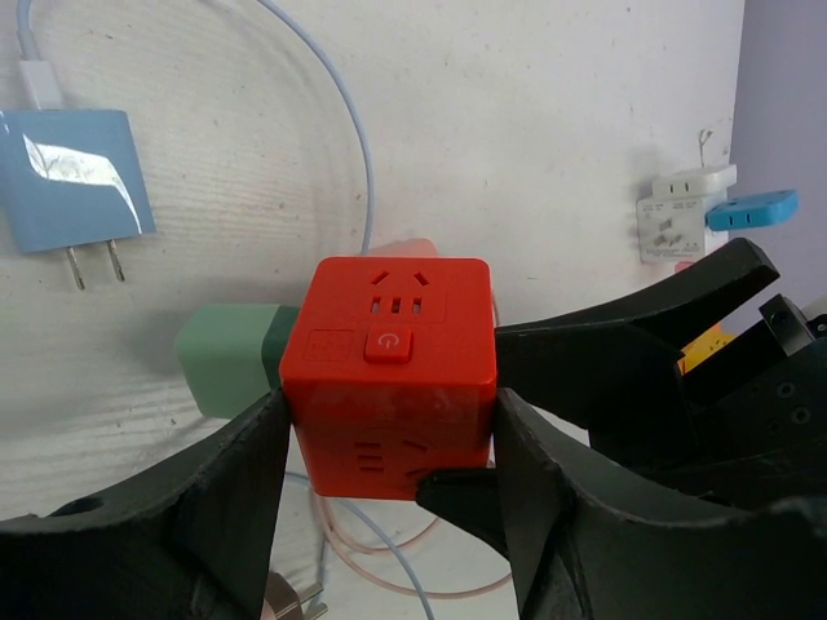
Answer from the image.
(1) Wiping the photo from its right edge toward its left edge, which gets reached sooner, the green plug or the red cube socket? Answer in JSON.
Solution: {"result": "the red cube socket"}
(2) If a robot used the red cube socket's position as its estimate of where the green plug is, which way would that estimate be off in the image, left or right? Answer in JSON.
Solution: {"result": "right"}
